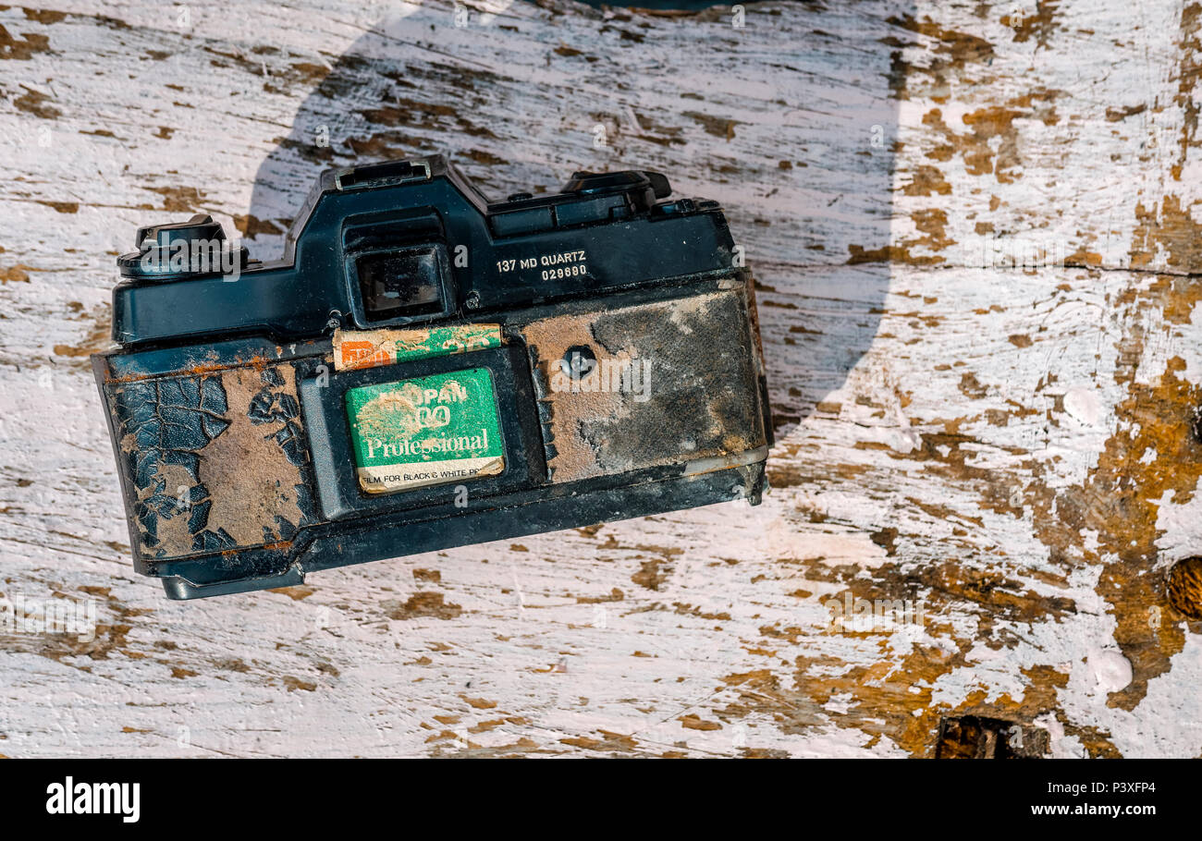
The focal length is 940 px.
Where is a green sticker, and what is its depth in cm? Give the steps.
Position in the image: (425, 431)
Edge pixels: (352, 443), (499, 419)
Size in pixels = sqrt((499 - 352)^2 + (443 - 419)^2) = 149 px
Actual size ≈ 3.2 cm
Distance from the camera = focal length * actual size / size in pixels = 940 * 3.2 / 149 = 20.2 cm
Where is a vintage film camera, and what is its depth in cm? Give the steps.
Position in the image: (429, 372)
Edge pixels: (112, 420), (756, 324)
Size in pixels = sqrt((756 - 112)^2 + (420 - 324)^2) = 651 px
Actual size ≈ 14.0 cm
Distance from the camera = focal length * actual size / size in pixels = 940 * 14.0 / 651 = 20.2 cm
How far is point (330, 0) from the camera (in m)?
0.244
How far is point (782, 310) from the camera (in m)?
0.251
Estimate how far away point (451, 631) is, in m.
0.258
